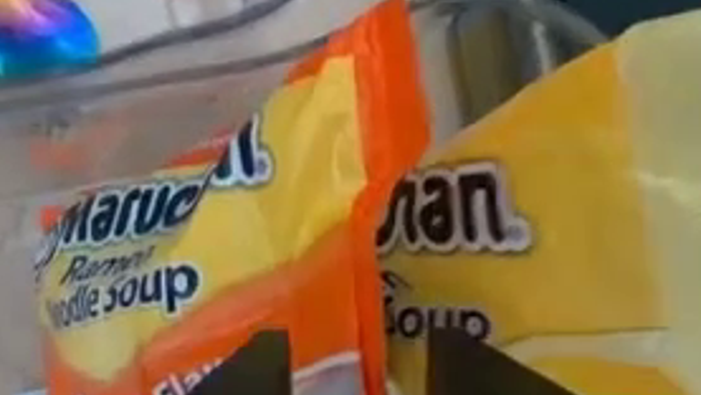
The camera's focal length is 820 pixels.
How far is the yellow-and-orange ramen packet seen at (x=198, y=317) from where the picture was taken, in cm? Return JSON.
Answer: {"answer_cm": 14.6}
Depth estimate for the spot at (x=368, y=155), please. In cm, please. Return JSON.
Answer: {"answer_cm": 13.5}
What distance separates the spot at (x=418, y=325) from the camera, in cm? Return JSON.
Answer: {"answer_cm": 14.8}
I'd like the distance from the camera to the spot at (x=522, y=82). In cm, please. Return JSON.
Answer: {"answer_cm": 24.5}
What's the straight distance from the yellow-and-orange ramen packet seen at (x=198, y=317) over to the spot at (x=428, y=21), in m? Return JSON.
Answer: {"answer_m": 0.137}
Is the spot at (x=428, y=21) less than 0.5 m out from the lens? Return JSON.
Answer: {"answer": true}
